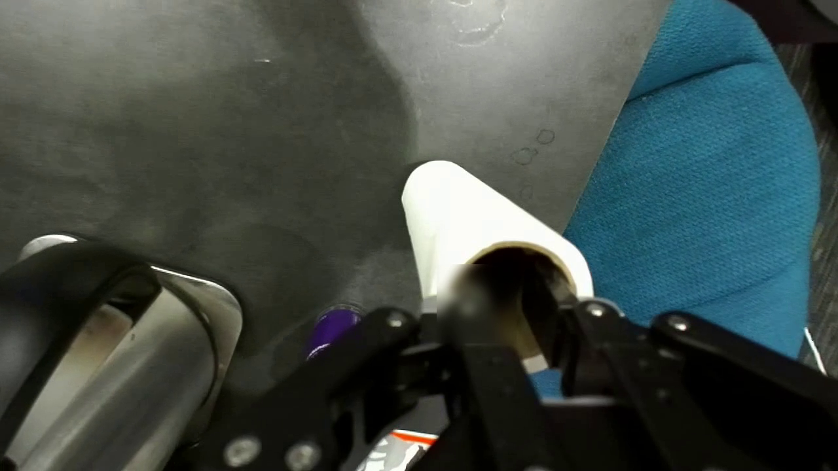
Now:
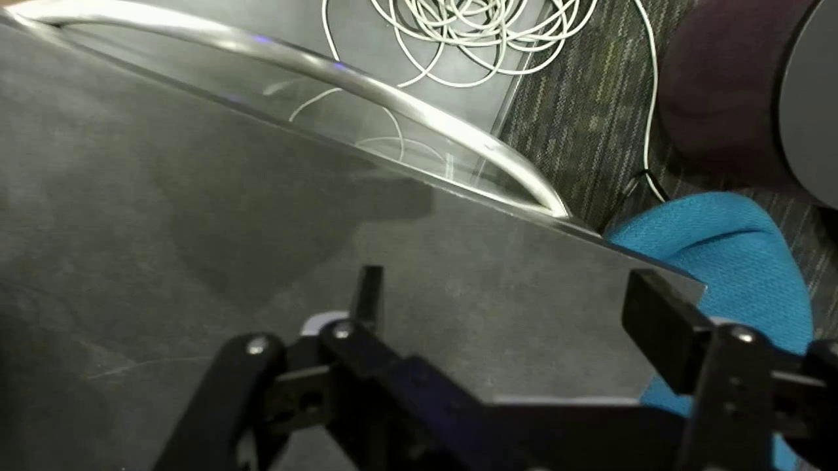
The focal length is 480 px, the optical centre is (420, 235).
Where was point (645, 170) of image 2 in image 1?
hidden
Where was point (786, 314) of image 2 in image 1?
[791, 161]
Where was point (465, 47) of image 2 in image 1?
out of view
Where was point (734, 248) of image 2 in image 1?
[732, 81]
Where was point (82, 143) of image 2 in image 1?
out of view
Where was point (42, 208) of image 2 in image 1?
out of view
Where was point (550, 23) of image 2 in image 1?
out of view
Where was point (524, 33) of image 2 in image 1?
out of view
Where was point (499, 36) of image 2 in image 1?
out of view
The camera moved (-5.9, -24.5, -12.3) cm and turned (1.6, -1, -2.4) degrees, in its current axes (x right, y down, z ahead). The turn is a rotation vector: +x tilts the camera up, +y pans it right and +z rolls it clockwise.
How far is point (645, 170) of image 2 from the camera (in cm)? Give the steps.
Same point in image 1: hidden, so can't triangulate
Depth ≈ 130.4 cm
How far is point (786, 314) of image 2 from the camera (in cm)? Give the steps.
Same point in image 1: (791, 161)
Lens distortion: small
Without the rotation = (791, 161) rotated by (-1.6, 1, 2.4) degrees = (806, 190)
Shift in y = 190 - 314 = -124 px
Pixels from centre = 190 - 235 = -45 px
Depth = (focal length * move down - pixels from centre * move ahead) / shift = (480 * (-24.5) - (-45) * (-12.3)) / (-124) = (-11760 - 553.5) / (-124) = -12313.5 / (-124) = 99.3 cm
